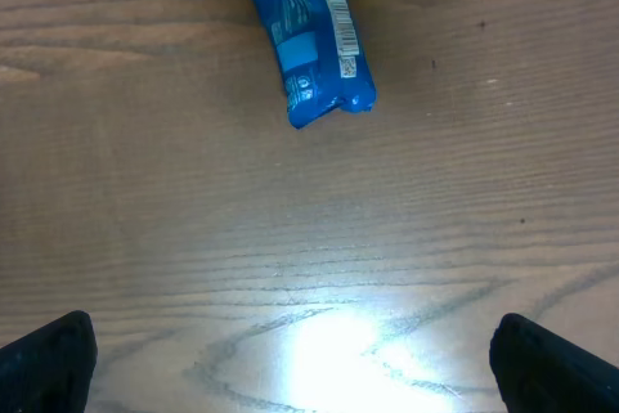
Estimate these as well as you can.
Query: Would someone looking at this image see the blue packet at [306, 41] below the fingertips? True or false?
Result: False.
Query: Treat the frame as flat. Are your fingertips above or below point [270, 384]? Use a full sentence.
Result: The fingertips appear above point [270, 384] in the frame.
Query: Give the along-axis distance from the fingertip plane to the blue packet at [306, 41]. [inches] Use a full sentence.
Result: In the gripper's forward direction, the gap from the tips to the blue packet at [306, 41] measures 7in.
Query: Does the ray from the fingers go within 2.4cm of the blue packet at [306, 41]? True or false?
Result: False
